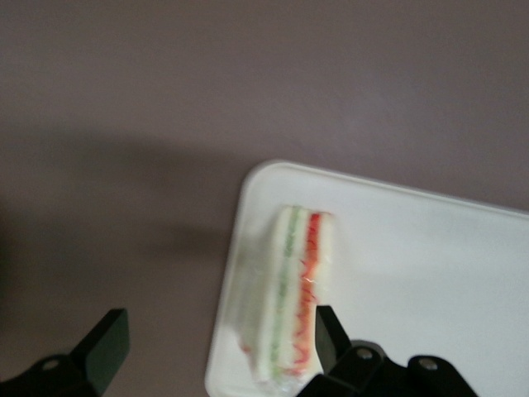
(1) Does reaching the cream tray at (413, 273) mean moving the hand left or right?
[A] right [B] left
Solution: [A] right
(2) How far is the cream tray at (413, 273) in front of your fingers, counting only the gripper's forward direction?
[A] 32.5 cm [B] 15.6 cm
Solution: [B] 15.6 cm
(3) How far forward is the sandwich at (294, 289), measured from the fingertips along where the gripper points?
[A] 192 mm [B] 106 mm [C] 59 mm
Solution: [B] 106 mm
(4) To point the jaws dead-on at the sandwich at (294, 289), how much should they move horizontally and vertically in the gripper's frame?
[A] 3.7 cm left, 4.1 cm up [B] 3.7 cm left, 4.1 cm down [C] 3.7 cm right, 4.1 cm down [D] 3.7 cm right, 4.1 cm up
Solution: [C] 3.7 cm right, 4.1 cm down
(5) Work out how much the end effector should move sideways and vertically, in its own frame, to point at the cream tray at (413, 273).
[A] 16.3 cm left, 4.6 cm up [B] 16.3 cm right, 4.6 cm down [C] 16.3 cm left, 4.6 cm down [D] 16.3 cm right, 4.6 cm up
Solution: [B] 16.3 cm right, 4.6 cm down
